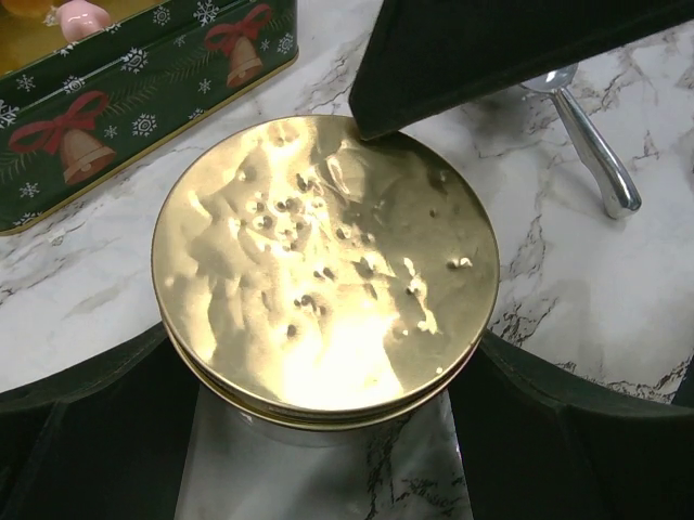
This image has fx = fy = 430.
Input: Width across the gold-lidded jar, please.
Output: 7.8 centimetres
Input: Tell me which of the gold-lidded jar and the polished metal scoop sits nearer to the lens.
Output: the gold-lidded jar
